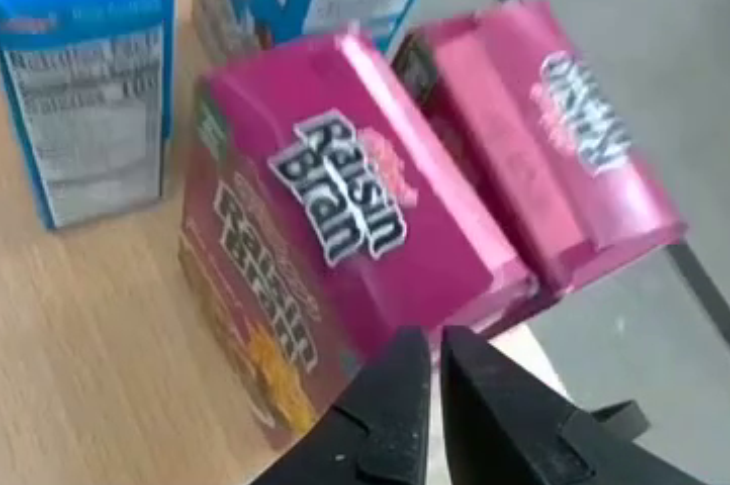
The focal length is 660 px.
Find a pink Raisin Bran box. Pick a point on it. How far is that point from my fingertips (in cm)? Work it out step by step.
Where the fingertips would meet: at (447, 359), depth: about 10.9 cm
Pink Raisin Bran box: at (502, 83), depth: about 15.1 cm
Ahead = object depth - fingertip depth = 15.1 - 10.9 = 4.2 cm
Right of the fingertips: about 1.7 cm
Down from the fingertips: about -5.6 cm
Distance = sqrt(ahead^2 + right^2 + down^2) = sqrt(4.2^2 + 1.7^2 + (-5.6)^2) = 7.2 cm
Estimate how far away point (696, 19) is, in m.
1.949
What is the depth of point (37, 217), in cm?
22.9
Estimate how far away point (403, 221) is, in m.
0.128
